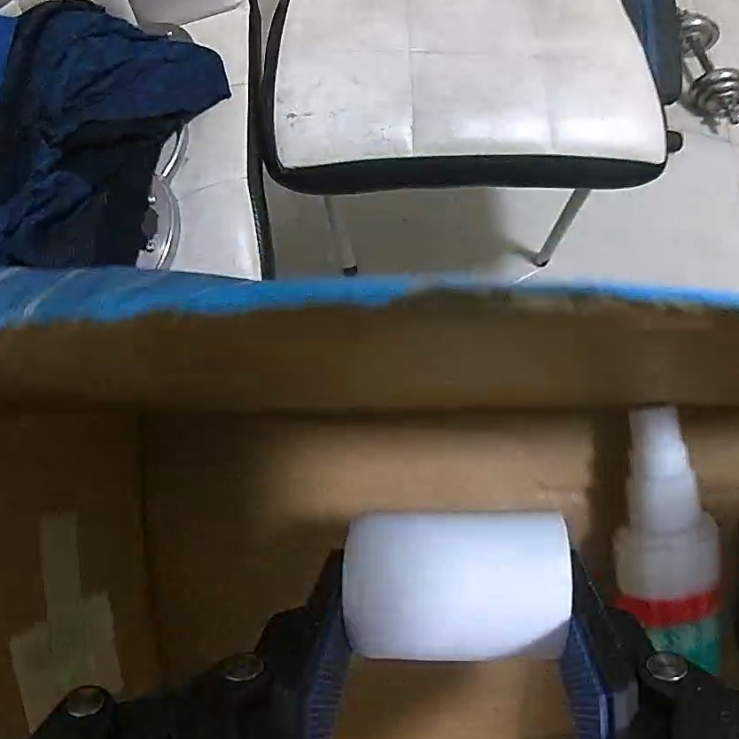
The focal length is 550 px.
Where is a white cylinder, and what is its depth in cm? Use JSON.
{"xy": [462, 585], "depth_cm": 9.5}
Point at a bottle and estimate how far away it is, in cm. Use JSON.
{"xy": [669, 540], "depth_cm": 14.3}
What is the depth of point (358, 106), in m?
0.468
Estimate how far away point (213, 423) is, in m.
0.152
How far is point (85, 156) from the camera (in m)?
0.388
